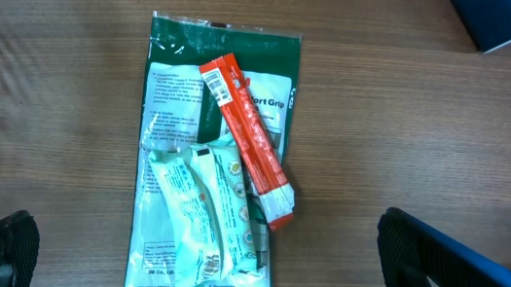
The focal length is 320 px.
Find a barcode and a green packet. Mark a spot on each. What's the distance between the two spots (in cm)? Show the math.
Barcode: at (212, 77), depth ≈ 27.4 cm
Green packet: at (182, 121), depth ≈ 28.1 cm
Offset across the image ≈ 4.7 cm
Depth offset = 28.1 - 27.4 = 0.7 cm
Straight-line distance = sqrt(offset across the image^2 + depth offset^2) = sqrt(4.7^2 + 0.7^2) = 4.8 cm
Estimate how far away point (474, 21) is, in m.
0.304
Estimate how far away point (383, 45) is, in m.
0.312
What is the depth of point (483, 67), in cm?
31.9
